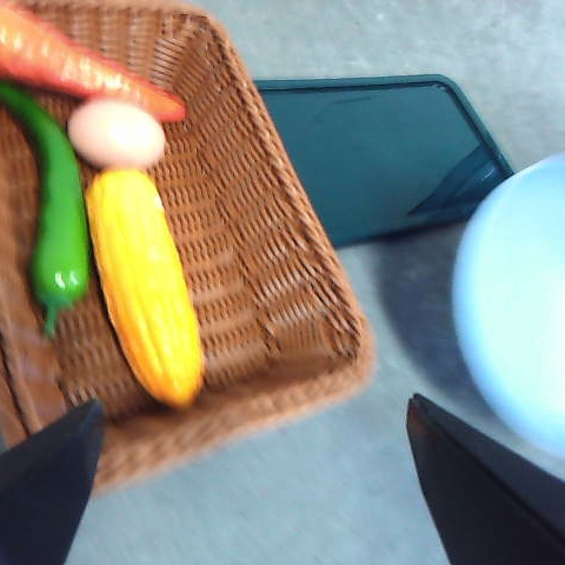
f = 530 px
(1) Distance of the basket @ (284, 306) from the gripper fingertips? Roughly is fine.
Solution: About 0.22 m
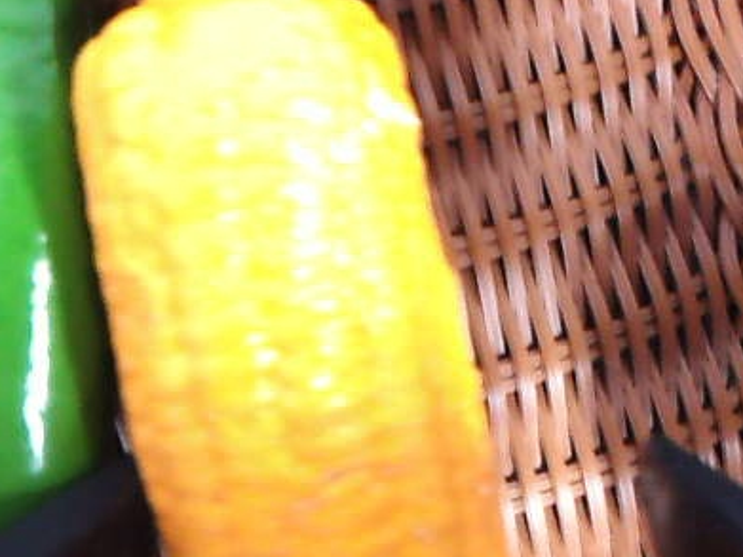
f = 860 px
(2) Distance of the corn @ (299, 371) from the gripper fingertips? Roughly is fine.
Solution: About 0.03 m
